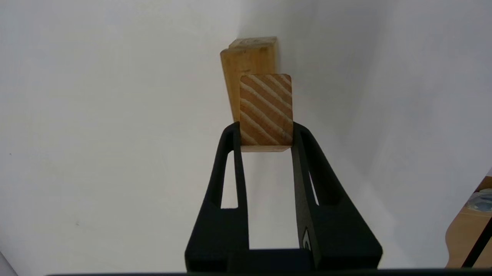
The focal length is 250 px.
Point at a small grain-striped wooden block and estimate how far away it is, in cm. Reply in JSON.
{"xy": [265, 88], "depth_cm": 11.2}
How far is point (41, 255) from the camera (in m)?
0.371
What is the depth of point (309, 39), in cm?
17.1
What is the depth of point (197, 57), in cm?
18.7
